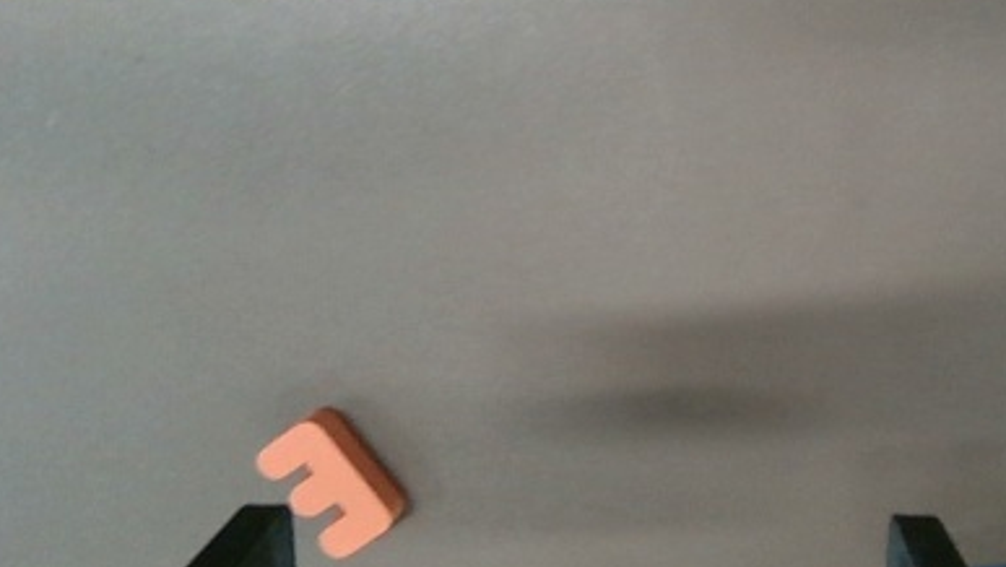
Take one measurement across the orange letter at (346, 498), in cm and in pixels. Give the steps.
Physical size ≈ 3.2 cm
Opposite edges: (290, 428), (378, 538)
Size in pixels = √((378 − 290)² + (538 − 428)²) = 141 px
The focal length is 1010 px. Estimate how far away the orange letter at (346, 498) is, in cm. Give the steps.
Depth = focal length × physical size / size in pixels = 1010 × 3.2 / 141 = 22.9 cm
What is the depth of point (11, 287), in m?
0.240
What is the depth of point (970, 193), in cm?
19.9
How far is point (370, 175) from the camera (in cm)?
21.9
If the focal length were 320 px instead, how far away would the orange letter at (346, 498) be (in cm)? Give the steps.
Depth = focal length × physical size / size in pixels = 320 × 3.2 / 141 = 7.3 cm
